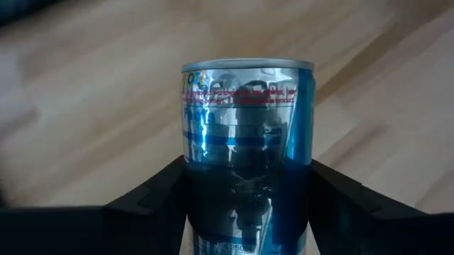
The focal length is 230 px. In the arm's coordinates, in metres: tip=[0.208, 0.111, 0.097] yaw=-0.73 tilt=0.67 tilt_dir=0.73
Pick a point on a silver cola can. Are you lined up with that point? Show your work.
Silver cola can: at (248, 95)
Going straight down, the gripper lands at: (249, 169)
Error right in the picture ≈ -0.008 m
Error up in the picture ≈ 0.015 m
Picture right, in the arm's axes = (cos(yaw), sin(yaw)) = (cos(-0.73), sin(-0.73)) = (0.745, -0.667)
Picture up, in the arm's axes = (-sin(yaw), cos(yaw)) = (0.667, 0.745)
Move = error right × picture right + error up × picture up = -0.008 × (0.745, -0.667) + 0.015 × (0.667, 0.745) = (0.004, 0.017) m
Goal = tip + move = (0.208, 0.111) + (0.004, 0.017) = (0.212, 0.128) m
Length of the move = √(0.004² + 0.017²) = 0.017 m
Lined up (within 0.02 m)? 0.017 < 0.02, so yes
